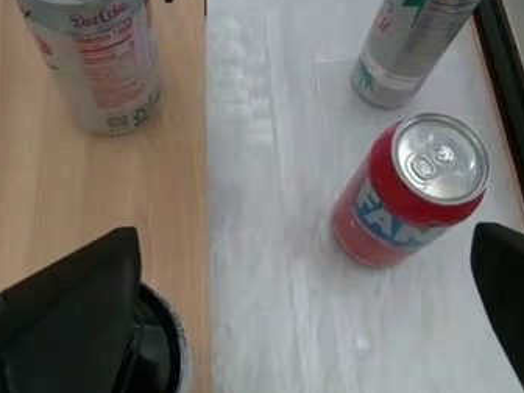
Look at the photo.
i wonder if the red can @ <412, 192> is wider than 30 millimeters
Answer in JSON.

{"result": true}

